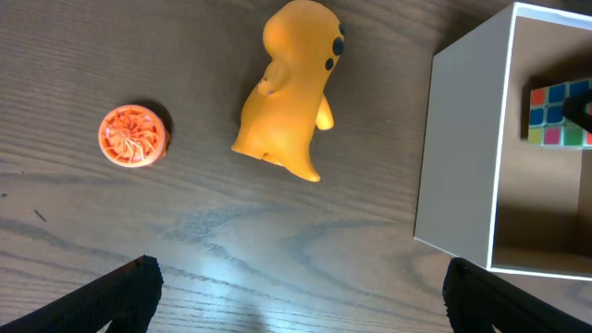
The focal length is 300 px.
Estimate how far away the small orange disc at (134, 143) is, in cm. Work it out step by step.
True span ≈ 5.1 cm
Edges: (134, 104), (134, 166)
Span in the image = 166 − 104 = 62 px
Depth = focal length × true span ÷ span in the image = 300 × 5.1 ÷ 62 = 24.7 cm
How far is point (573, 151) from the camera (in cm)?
32.2
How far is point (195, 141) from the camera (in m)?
0.28
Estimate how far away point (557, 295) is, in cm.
32.1
